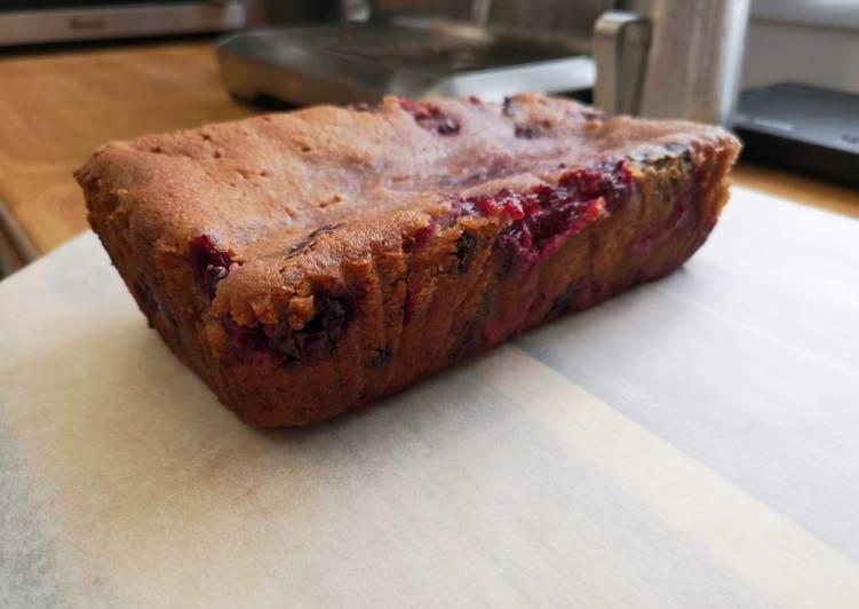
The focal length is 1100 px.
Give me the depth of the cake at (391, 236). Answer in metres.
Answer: 0.313
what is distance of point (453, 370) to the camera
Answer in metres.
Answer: 0.346
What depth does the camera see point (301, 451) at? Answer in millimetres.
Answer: 320
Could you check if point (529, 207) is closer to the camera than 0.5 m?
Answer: yes
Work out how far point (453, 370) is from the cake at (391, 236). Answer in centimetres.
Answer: 5.5
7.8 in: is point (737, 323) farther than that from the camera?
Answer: yes
